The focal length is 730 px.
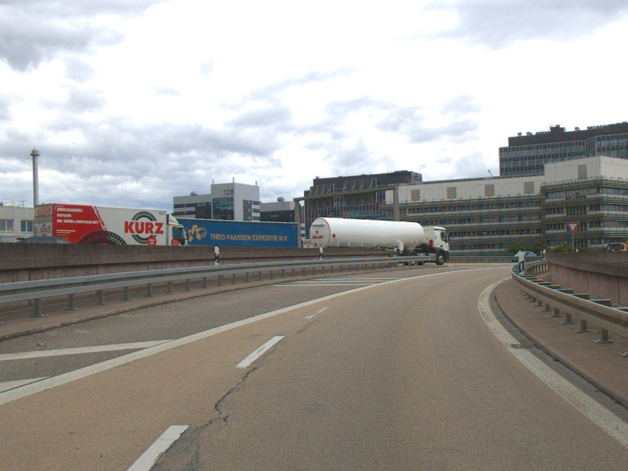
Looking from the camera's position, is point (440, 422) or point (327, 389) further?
point (327, 389)

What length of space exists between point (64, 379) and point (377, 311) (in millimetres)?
9688

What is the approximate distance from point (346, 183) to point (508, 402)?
2712 inches

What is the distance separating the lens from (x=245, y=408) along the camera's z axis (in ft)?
22.7

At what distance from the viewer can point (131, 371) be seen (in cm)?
876

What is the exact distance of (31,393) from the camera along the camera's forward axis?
748 centimetres

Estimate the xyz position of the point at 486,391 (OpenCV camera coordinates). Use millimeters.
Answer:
(1851, 1596, 7764)

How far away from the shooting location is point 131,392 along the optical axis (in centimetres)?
758

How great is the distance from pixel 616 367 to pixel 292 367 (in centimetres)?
394

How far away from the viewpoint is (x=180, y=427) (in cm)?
621

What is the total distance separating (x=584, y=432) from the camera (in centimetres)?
605

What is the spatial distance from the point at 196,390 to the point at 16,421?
189 cm

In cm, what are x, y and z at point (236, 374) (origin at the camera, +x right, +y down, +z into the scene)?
(-90, 155, 861)

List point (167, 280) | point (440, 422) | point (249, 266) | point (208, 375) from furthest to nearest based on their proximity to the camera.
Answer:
point (249, 266) → point (167, 280) → point (208, 375) → point (440, 422)

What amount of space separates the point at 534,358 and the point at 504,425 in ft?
12.8

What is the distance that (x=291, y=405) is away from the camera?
6.98 m

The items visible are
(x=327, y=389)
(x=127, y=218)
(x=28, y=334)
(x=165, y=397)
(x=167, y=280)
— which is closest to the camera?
(x=165, y=397)

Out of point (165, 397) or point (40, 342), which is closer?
point (165, 397)

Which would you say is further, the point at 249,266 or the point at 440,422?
the point at 249,266

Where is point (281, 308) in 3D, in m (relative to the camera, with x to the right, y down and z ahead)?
(-0.76, 1.64, 17.44)

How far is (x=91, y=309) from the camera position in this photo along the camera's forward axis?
51.4ft

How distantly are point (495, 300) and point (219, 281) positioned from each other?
1049cm

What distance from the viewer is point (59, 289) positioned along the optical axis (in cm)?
1407
